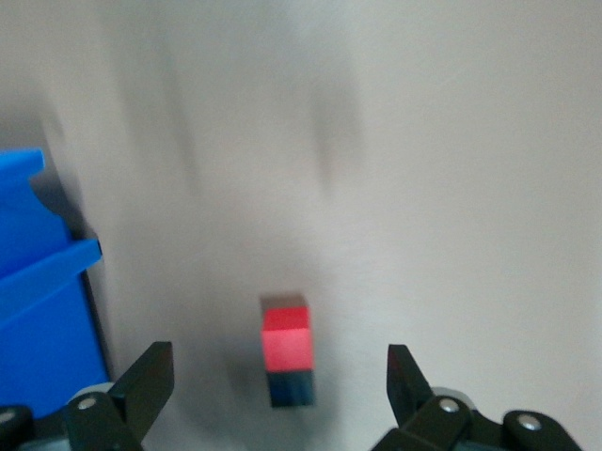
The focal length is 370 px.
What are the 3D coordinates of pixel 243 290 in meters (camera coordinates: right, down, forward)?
(-0.048, 0.049, 0.289)

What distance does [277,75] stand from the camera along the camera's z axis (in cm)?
24.7

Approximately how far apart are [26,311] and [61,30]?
0.611 ft

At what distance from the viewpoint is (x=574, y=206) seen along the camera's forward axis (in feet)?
0.847

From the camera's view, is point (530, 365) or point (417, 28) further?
point (530, 365)

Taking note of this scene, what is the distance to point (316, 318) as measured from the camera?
28.9 centimetres

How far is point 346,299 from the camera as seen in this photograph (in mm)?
286

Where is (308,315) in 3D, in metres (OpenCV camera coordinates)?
(0.003, 0.064, 0.270)

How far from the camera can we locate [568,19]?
22.9cm

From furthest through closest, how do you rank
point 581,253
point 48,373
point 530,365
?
point 530,365, point 581,253, point 48,373

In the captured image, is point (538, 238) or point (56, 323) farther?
point (538, 238)

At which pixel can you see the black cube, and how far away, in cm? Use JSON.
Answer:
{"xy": [290, 388], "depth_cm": 26.2}

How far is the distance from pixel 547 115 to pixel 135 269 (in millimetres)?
320

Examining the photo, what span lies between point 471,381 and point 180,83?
1.044 ft

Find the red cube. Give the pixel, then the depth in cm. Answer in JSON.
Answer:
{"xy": [286, 340], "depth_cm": 25.1}

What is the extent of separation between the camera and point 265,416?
0.309 meters

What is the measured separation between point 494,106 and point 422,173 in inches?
2.50

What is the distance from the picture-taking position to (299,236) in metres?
0.277

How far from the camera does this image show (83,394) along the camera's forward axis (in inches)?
4.22
